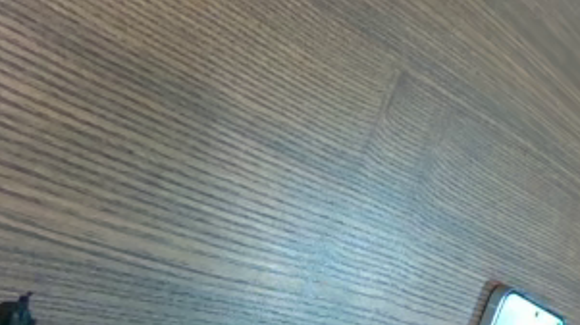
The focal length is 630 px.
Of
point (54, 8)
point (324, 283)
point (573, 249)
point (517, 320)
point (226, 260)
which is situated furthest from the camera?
point (573, 249)

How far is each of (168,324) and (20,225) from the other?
2.21 inches

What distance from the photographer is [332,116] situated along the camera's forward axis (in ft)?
0.741

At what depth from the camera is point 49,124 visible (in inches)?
6.67

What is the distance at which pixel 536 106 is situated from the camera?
0.991 feet

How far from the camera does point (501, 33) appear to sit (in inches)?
10.90

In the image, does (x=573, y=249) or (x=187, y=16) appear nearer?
(x=187, y=16)

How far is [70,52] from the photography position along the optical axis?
16.9cm

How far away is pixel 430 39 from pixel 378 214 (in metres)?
0.074

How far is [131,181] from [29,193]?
27 mm

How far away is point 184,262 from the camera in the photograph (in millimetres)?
200

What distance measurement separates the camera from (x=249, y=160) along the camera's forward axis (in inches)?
8.20

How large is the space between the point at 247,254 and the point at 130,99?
0.067 meters

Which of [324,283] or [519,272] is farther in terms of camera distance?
[519,272]

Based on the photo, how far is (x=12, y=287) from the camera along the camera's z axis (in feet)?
0.563

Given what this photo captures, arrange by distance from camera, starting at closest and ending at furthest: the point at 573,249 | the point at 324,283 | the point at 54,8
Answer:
the point at 54,8 < the point at 324,283 < the point at 573,249

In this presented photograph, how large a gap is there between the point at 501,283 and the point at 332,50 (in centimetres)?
16.2

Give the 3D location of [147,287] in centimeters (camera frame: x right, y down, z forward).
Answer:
(-4.2, 3.7, 19.5)

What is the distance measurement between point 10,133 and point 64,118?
0.045 ft

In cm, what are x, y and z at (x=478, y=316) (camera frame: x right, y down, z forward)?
(9.2, 7.5, 30.2)

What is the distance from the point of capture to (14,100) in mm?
164

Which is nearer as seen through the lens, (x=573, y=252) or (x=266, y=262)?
(x=266, y=262)

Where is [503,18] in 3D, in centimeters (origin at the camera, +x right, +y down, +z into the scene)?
(9.8, -6.6, 27.6)
